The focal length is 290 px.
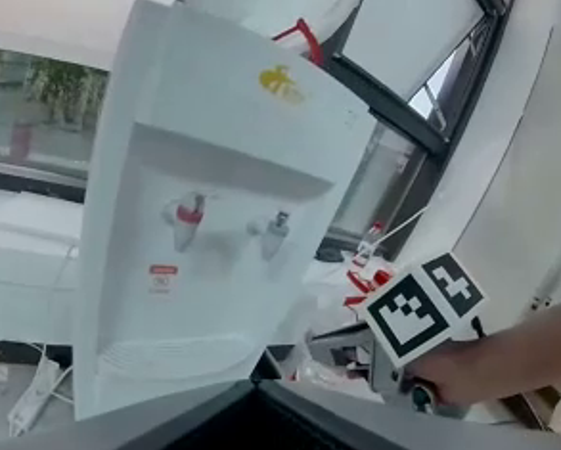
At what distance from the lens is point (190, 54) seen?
0.682 feet

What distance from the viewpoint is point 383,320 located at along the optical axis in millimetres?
227

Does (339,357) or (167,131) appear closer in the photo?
(167,131)

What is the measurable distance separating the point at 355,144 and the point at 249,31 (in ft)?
0.59

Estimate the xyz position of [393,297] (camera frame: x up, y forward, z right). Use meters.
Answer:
(-0.058, 0.224, 0.092)

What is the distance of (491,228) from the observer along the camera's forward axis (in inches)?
46.99

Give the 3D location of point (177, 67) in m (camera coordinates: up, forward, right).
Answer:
(0.126, 0.208, -0.081)

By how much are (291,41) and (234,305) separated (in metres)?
0.36

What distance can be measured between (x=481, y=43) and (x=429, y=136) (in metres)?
0.66

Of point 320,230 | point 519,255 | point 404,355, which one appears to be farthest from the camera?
point 519,255

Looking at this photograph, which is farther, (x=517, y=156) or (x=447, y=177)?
(x=447, y=177)

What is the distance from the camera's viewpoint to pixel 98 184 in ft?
0.72

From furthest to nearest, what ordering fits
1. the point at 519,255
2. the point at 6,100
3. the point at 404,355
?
the point at 519,255 > the point at 6,100 > the point at 404,355

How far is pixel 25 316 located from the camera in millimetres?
529

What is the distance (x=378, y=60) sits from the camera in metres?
1.19

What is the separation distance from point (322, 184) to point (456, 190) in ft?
4.30

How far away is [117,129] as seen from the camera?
0.682 feet

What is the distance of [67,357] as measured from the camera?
0.60 m

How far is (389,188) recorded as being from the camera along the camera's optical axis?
5.115ft

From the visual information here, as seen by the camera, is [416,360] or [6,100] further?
[6,100]

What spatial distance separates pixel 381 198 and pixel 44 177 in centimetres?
151.7

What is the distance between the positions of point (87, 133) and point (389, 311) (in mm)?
926

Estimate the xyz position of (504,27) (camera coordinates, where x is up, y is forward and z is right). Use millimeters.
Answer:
(1074, 1195, 1215)
